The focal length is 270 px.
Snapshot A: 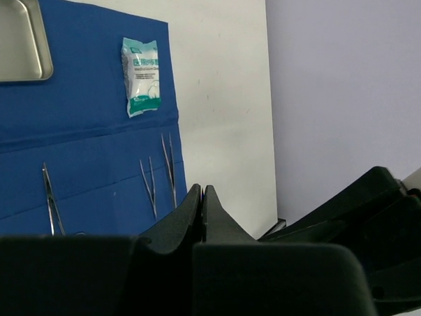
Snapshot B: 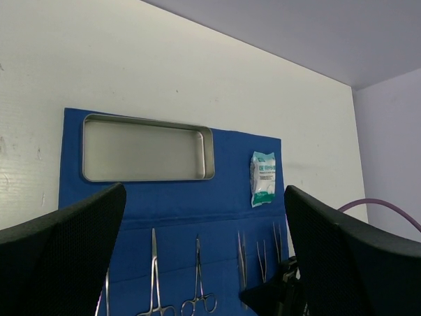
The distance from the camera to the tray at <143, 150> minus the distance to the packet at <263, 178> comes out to -9.9 centimeters.
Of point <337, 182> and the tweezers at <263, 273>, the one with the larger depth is point <337, 182>.
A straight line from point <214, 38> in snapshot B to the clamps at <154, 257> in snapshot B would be 41.3 centimeters long.
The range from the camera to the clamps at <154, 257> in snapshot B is 39.7 centimeters.
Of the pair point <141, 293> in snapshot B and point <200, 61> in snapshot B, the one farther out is point <200, 61> in snapshot B.
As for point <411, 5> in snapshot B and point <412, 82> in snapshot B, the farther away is point <412, 82> in snapshot B.
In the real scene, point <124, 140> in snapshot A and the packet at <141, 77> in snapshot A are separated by 9.2 centimeters, point to point.
